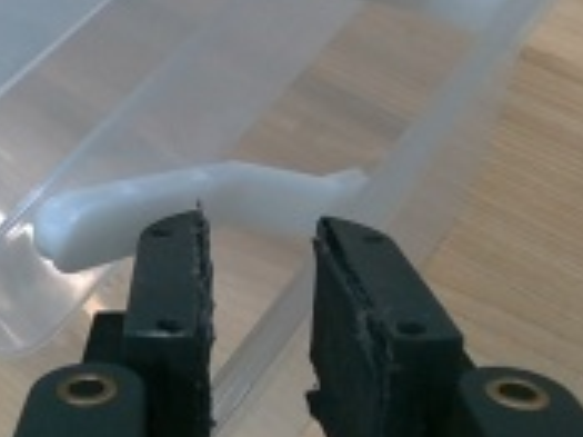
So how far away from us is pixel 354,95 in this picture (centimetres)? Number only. 26.5
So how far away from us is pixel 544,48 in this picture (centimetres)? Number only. 27.8
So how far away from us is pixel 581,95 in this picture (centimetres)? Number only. 26.6
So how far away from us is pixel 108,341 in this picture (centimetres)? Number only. 8.5
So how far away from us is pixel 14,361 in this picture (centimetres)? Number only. 21.0
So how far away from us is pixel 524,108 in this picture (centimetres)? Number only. 26.3
